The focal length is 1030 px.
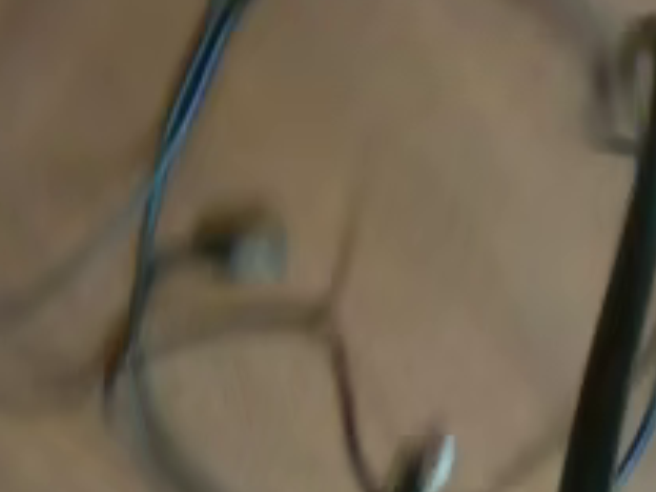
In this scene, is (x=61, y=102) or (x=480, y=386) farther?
(x=61, y=102)

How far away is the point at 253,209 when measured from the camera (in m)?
0.32

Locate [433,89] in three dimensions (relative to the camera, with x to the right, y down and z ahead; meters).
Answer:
(0.028, -0.040, 0.264)

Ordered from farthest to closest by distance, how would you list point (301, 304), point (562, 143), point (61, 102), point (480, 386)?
1. point (61, 102)
2. point (301, 304)
3. point (480, 386)
4. point (562, 143)

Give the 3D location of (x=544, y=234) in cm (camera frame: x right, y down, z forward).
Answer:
(5.6, -0.3, 26.1)

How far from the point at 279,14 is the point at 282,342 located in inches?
4.11

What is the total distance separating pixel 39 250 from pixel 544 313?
19.4 centimetres

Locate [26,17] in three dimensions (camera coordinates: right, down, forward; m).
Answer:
(-0.090, -0.070, 0.340)

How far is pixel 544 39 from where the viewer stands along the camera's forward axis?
24.1 centimetres

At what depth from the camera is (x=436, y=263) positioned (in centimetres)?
28.4

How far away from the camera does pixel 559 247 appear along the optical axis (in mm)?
259

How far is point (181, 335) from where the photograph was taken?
1.175 feet

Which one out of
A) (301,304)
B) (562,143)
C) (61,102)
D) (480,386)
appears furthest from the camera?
(61,102)

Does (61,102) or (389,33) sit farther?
(61,102)

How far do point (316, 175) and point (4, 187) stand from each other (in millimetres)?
135

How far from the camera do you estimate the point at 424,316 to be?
29.4 cm

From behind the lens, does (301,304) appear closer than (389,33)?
No

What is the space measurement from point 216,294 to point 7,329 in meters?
0.11

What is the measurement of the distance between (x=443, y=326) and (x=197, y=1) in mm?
113

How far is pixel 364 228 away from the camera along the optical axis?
29.5cm

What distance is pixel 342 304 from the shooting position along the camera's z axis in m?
0.31

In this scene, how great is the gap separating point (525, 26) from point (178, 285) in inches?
6.17

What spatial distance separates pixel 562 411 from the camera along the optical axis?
278 mm
